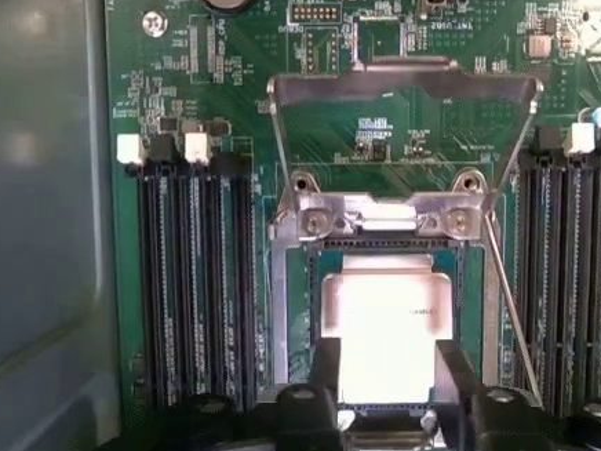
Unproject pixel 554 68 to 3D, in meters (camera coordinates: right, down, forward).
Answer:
(0.082, -0.051, 0.166)

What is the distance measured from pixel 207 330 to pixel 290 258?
0.04 metres

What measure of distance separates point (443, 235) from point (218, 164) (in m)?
0.07

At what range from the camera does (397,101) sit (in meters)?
0.17

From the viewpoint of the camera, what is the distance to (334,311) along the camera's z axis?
6.87 inches

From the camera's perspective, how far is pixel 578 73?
16.6 centimetres

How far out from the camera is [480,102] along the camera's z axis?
0.558 ft

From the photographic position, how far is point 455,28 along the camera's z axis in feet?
0.55

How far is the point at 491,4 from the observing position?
6.51 inches

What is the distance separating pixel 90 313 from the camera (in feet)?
0.58

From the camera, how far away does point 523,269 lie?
0.569 feet

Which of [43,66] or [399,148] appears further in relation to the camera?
[399,148]

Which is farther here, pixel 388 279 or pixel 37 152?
pixel 388 279

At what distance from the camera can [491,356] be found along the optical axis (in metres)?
0.18

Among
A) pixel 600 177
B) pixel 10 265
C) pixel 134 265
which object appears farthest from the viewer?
pixel 134 265

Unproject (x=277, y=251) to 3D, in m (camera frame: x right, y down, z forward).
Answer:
(-0.007, 0.008, 0.180)

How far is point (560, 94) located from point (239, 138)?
10.5 cm

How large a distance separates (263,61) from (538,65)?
88 millimetres

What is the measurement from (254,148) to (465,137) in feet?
0.23

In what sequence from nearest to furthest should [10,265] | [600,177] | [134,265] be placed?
1. [10,265]
2. [600,177]
3. [134,265]

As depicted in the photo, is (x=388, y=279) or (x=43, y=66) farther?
(x=388, y=279)

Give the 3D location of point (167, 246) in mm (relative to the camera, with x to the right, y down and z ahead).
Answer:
(-43, 7, 181)

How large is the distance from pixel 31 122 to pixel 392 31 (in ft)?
0.35
